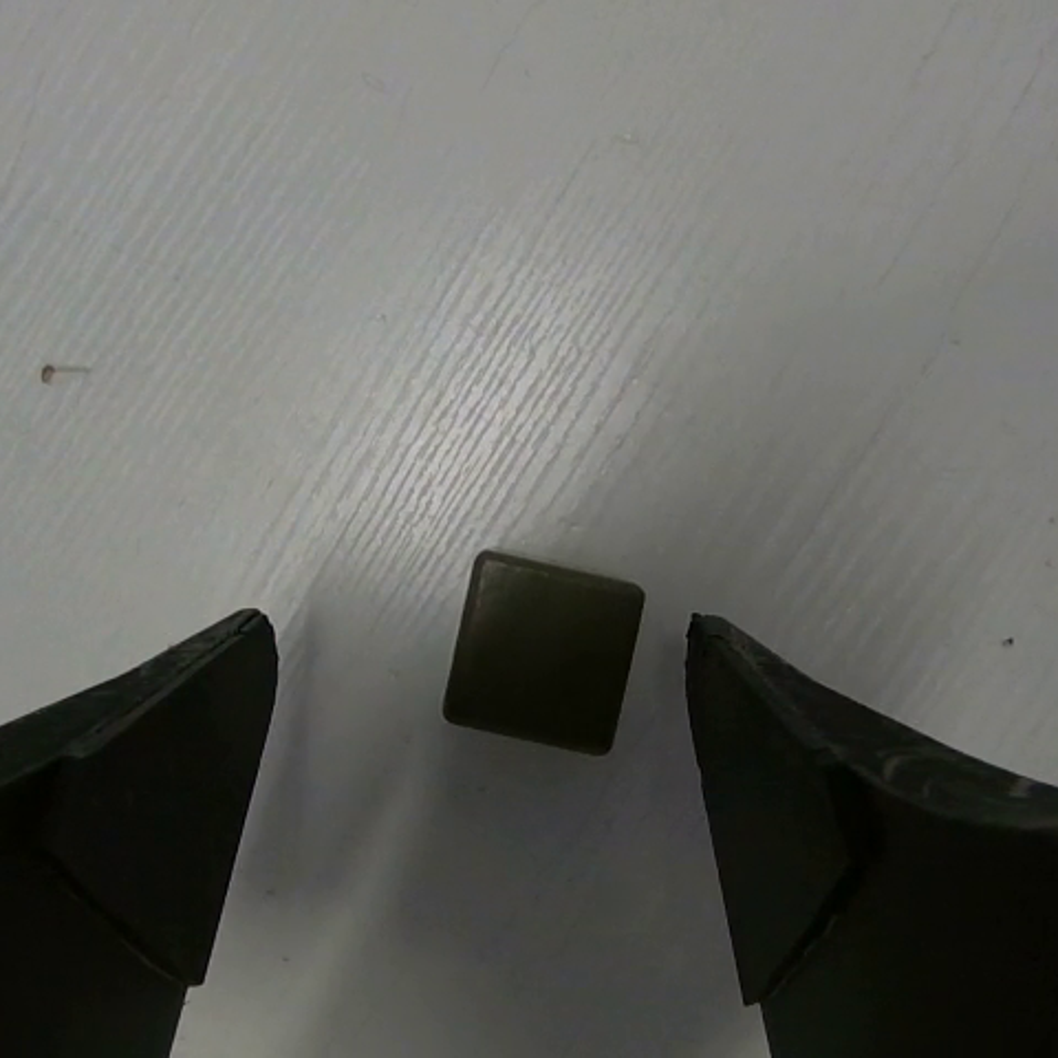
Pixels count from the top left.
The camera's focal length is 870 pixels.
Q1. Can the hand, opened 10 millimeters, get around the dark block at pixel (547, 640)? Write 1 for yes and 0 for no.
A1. 0

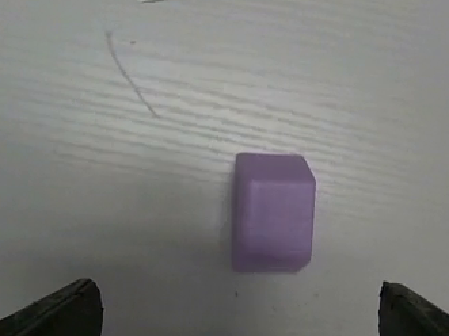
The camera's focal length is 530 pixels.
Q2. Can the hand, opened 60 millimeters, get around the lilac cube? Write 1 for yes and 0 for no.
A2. 1

